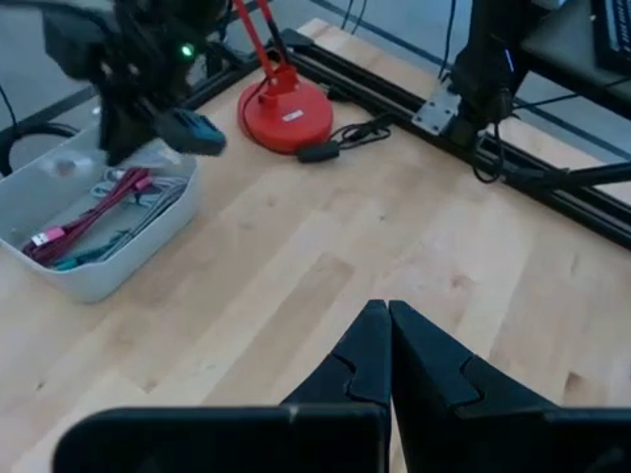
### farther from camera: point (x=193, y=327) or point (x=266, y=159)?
Of point (x=193, y=327) and point (x=266, y=159), the one with the larger depth is point (x=266, y=159).

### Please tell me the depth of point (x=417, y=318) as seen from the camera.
Point (x=417, y=318) is at a depth of 0.093 m.

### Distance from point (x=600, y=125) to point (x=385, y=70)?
The Euclidean distance from point (x=385, y=70) to point (x=600, y=125) measures 1.837 m.

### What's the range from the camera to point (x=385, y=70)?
Point (x=385, y=70) lies at roughly 0.791 m from the camera.

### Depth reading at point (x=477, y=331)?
The distance between the lens and point (x=477, y=331) is 0.506 m.

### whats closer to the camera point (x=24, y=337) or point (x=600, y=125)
Of point (x=24, y=337) and point (x=600, y=125), nearest the camera position is point (x=24, y=337).

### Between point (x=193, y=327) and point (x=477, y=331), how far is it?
The segment joining point (x=477, y=331) and point (x=193, y=327) has a length of 0.332 m.

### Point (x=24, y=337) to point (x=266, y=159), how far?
The distance separating point (x=24, y=337) and point (x=266, y=159) is roughly 0.359 m.

